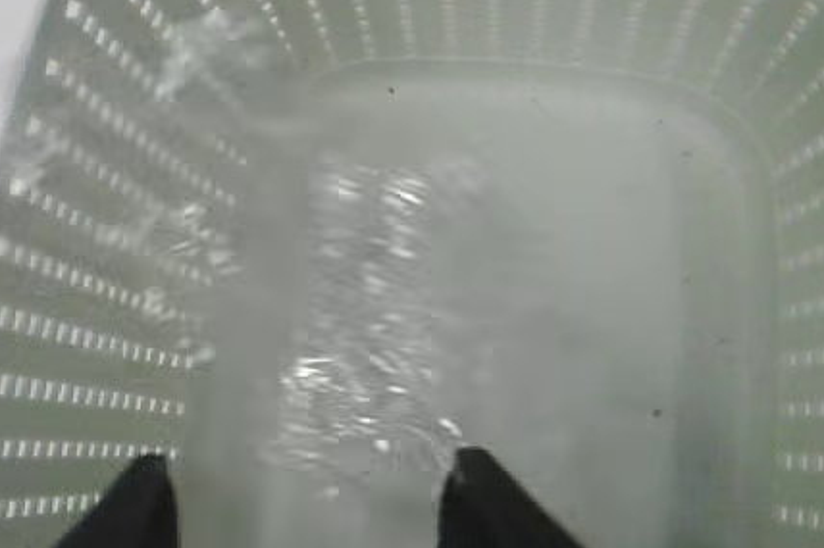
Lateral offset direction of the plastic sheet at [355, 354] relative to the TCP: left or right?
right
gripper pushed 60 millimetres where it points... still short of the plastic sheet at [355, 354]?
yes
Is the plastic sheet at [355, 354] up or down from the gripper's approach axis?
down
